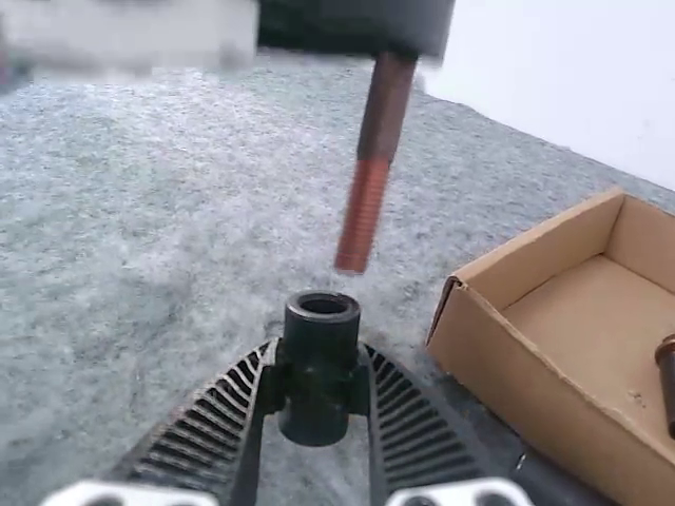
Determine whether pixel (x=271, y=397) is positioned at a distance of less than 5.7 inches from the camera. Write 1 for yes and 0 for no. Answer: 1
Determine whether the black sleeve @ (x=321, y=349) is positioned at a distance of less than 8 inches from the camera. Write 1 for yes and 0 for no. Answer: 1
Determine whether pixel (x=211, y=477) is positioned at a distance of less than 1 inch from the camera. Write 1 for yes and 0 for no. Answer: 0
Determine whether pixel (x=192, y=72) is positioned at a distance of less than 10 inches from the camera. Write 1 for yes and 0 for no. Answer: 0
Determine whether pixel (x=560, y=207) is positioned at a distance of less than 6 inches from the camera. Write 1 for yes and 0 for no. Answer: 0
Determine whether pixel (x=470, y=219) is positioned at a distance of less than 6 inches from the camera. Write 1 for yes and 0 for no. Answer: 0
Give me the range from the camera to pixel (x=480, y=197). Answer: 13.0 inches.
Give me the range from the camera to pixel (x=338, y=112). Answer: 16.9 inches.
